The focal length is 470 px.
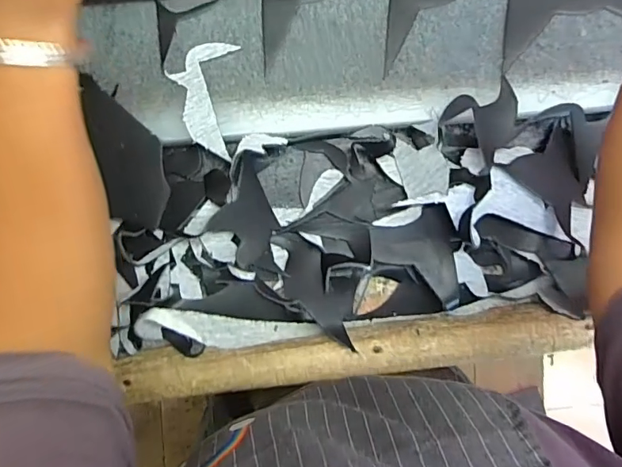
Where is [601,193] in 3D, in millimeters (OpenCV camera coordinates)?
(195, -27, 321)

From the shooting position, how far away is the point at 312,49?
1.439ft

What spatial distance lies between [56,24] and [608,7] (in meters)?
0.482

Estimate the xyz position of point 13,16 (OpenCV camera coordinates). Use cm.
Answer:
(-13.5, -9.9, 21.3)

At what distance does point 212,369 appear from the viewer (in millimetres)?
421

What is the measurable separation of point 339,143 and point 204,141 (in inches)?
5.35

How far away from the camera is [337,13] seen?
439 millimetres

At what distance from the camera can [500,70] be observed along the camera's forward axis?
1.482 ft

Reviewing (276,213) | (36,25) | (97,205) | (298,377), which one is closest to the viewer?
(36,25)

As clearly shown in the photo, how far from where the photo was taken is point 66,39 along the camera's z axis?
0.232 metres

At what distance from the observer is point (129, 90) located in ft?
1.404

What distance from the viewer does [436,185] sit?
445 millimetres

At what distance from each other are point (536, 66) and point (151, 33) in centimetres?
36.1

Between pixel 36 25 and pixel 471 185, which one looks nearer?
pixel 36 25

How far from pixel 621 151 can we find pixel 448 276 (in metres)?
0.187

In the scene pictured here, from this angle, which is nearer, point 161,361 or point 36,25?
point 36,25

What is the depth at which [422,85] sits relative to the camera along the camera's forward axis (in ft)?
1.463

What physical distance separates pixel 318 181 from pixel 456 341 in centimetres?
20.1

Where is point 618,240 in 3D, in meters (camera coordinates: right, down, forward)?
(0.201, 0.005, 0.313)

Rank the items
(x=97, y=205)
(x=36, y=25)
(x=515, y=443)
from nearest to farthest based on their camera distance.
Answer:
(x=36, y=25) → (x=515, y=443) → (x=97, y=205)

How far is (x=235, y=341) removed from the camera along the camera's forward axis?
17.56 inches

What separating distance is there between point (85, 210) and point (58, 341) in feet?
0.237

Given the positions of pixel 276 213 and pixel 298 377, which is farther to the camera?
pixel 276 213
